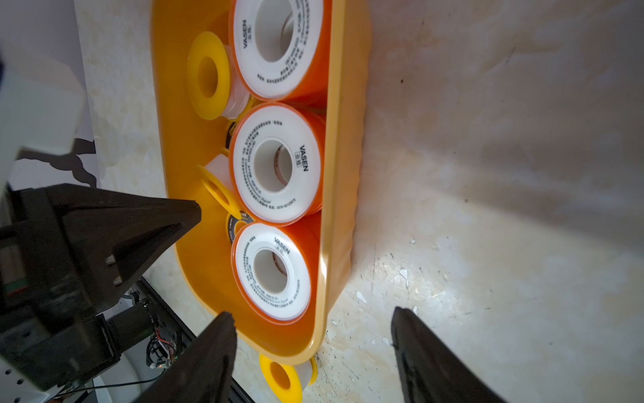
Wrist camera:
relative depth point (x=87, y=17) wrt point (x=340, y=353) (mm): 191
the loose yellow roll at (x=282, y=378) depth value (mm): 231
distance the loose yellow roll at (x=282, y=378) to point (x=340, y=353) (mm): 73
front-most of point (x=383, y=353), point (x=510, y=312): point (x=510, y=312)
